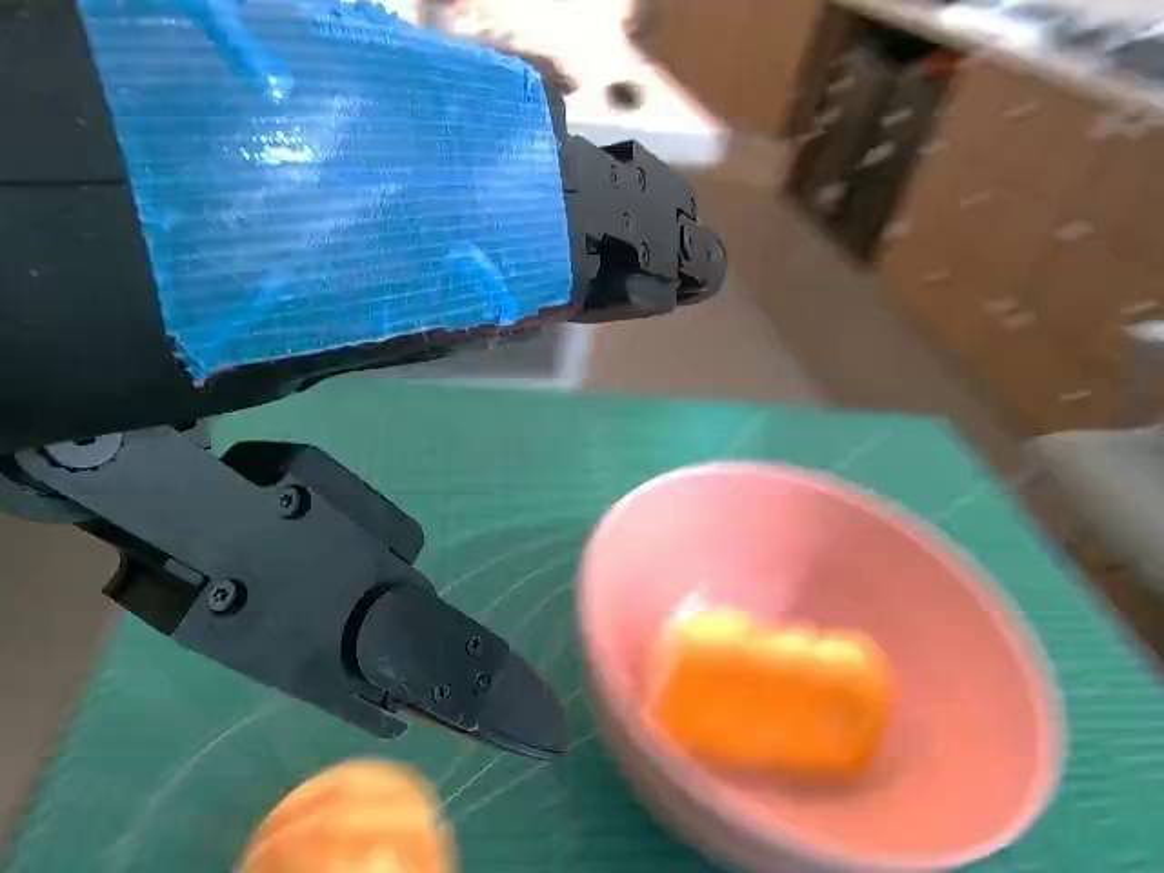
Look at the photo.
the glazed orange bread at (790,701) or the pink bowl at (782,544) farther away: The pink bowl.
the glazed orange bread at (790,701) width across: 6.3cm.
